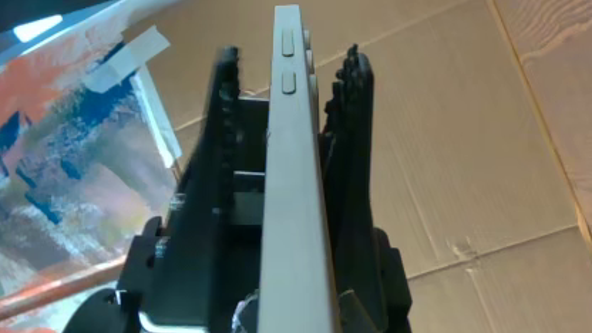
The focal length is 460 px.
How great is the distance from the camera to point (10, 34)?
0.88 meters

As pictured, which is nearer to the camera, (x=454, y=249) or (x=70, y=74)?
(x=454, y=249)

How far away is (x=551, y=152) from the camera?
0.68 metres

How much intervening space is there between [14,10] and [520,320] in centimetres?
101.8

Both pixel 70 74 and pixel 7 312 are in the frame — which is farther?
pixel 7 312

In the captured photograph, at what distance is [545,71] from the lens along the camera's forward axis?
1.939ft

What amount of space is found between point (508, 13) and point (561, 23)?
169 millimetres

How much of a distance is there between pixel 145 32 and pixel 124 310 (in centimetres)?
74.0

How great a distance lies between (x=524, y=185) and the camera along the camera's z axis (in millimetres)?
695

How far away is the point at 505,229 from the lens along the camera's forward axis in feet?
2.33

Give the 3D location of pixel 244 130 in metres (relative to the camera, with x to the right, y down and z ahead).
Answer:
(-0.025, -0.017, 0.219)

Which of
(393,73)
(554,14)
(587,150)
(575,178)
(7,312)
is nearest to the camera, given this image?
(554,14)

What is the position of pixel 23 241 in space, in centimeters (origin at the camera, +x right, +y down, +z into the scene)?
(-55.2, 15.1, 91.9)

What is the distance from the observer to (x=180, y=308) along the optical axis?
129mm

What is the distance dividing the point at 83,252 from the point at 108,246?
61 millimetres

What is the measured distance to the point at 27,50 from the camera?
0.87m

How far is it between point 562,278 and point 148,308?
72.8 centimetres

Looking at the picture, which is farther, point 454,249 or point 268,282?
point 454,249

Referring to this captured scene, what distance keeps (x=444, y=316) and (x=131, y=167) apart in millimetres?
599

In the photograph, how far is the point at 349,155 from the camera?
121 millimetres

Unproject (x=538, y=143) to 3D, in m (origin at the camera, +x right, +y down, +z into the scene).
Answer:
(0.357, -0.035, 0.685)

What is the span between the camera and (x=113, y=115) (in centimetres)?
84.2

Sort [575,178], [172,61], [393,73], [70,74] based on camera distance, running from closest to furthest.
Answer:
[575,178], [393,73], [172,61], [70,74]
